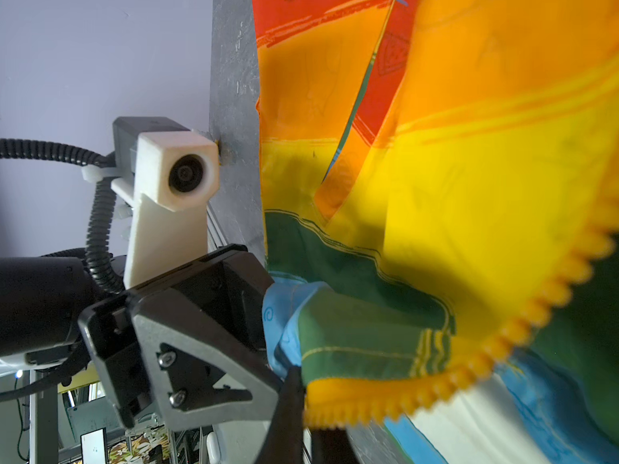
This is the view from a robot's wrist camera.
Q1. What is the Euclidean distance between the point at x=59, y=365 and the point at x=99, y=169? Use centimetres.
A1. 11 cm

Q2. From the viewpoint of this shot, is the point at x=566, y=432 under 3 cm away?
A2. Nope

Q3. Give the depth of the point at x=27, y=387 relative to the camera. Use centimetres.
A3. 15 cm

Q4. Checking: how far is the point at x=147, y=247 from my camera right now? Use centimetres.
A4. 15 cm

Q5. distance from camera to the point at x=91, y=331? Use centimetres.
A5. 13 cm

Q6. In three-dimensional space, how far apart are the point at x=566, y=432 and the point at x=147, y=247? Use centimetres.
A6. 18 cm

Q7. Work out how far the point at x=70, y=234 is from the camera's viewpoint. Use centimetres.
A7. 55 cm

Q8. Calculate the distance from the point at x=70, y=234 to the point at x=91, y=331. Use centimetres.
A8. 57 cm

